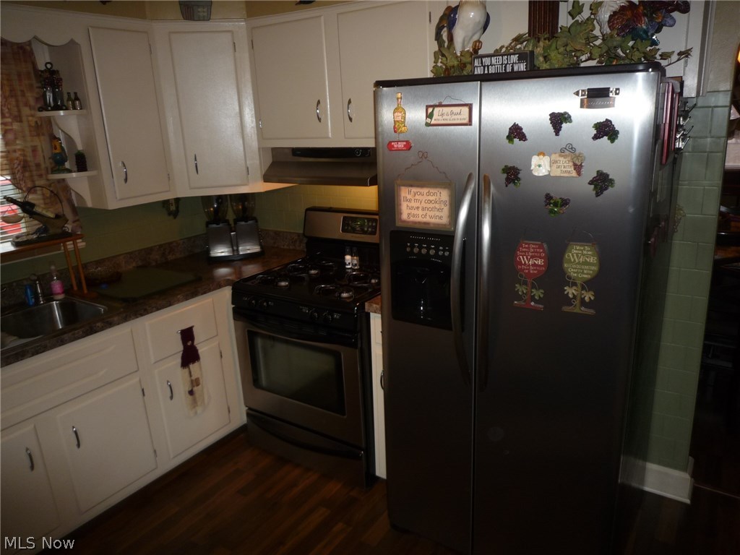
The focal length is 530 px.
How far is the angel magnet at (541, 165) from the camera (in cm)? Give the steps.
Endpoints: (540, 152), (540, 176)
Real span ~ 7.1 cm
Span in pixels = 176 - 152 = 24 px
Distance from the camera = focal length * real span / span in pixels = 530 * 7.1 / 24 = 156.8 cm
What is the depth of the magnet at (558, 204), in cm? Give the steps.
Endpoints: (543, 203), (570, 203)
Real span ~ 7.7 cm
Span in pixels = 570 - 543 = 27 px
Distance from the camera = focal length * real span / span in pixels = 530 * 7.7 / 27 = 151.1 cm
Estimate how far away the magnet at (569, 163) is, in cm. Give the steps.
Endpoints: (550, 164), (583, 164)
Real span ~ 9.2 cm
Span in pixels = 583 - 550 = 33 px
Distance from the camera = focal length * real span / span in pixels = 530 * 9.2 / 33 = 147.8 cm
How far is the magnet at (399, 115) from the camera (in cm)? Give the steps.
Endpoints: (397, 92), (400, 134)
Real span ~ 13.5 cm
Span in pixels = sqrt((400 - 397)**2 + (134 - 92)**2) = 42 px
Distance from the camera = focal length * real span / span in pixels = 530 * 13.5 / 42 = 170.4 cm
